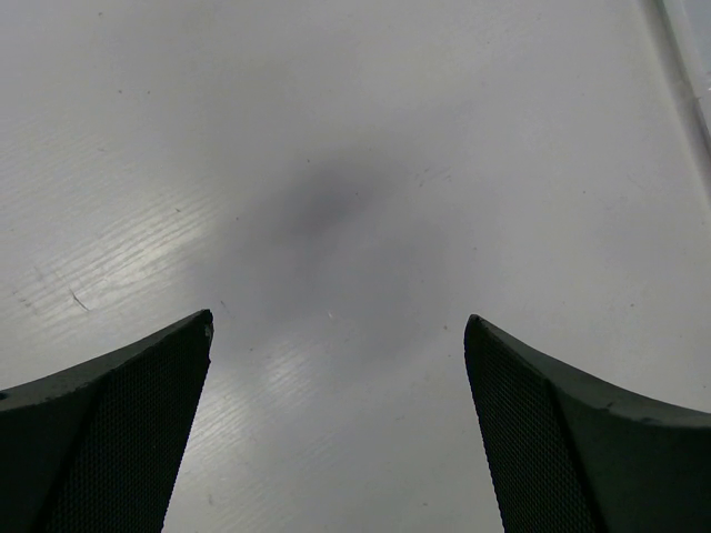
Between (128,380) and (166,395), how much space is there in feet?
0.07

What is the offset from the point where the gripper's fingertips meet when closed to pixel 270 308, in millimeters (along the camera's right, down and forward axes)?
(-51, 9, 146)

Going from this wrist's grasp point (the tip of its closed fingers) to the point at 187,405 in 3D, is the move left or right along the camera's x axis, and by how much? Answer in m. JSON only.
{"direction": "left", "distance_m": 0.043}

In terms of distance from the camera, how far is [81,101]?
0.25 m

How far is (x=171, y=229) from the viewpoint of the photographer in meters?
0.27

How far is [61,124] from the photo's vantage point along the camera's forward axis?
0.25 m

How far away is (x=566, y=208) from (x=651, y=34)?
0.17 meters

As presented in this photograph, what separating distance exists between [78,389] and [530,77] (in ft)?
1.18

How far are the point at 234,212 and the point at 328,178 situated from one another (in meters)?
0.07

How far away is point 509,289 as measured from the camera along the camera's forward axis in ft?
1.13

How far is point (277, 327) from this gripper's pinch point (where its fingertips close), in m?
0.16

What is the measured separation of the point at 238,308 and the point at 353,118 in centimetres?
15.1

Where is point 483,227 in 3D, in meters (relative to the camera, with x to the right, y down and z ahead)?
(0.100, -0.032, 0.334)

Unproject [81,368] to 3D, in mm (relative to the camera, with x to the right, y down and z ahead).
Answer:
(-60, 22, 95)

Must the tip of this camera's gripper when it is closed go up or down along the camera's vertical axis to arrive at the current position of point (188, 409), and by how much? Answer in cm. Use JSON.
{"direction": "down", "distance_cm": 2.4}

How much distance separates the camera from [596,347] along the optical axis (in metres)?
0.38

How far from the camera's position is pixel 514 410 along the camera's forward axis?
0.333 feet

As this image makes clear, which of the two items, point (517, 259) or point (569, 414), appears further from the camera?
point (517, 259)

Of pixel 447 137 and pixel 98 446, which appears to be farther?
pixel 447 137

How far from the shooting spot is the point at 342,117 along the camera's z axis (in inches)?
11.68

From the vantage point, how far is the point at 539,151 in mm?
341

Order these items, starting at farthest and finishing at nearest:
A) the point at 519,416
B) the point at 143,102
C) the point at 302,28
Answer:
the point at 302,28, the point at 143,102, the point at 519,416

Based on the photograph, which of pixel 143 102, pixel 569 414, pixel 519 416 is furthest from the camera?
pixel 143 102

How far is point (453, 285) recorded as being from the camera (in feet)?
1.09

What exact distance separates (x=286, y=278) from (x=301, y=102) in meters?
0.12

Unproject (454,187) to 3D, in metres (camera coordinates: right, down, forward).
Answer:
(0.075, -0.061, 0.324)
